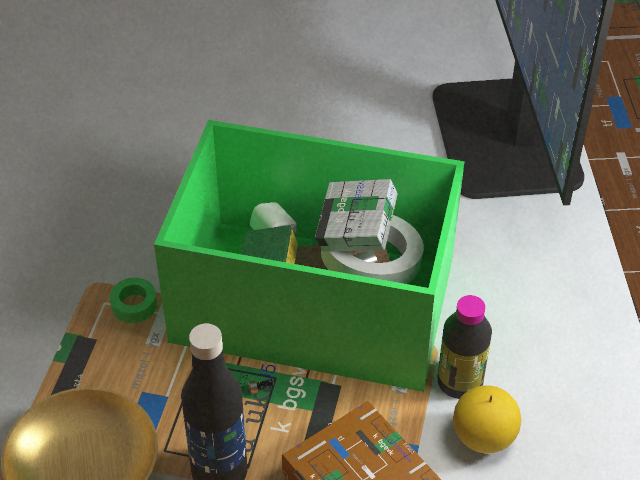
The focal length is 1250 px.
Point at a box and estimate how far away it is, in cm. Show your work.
Position in the image: (356, 215)
Edges: (320, 216), (392, 214)
Span in pixels = sqrt((392 - 320)**2 + (216 - 214)**2) = 72 px
True span ~ 8.0 cm
Depth = focal length * true span / span in pixels = 1250 * 8.0 / 72 = 138.9 cm
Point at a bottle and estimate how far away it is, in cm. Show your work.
Position in the image: (464, 348)
Edges: (441, 344), (488, 349)
Span in pixels = sqrt((488 - 441)**2 + (349 - 344)**2) = 47 px
True span ~ 5.0 cm
Depth = focal length * true span / span in pixels = 1250 * 5.0 / 47 = 133.0 cm
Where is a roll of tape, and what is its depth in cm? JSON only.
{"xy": [134, 310], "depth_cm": 145.4}
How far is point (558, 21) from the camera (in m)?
1.366
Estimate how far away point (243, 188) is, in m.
1.512
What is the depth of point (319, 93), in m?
1.739
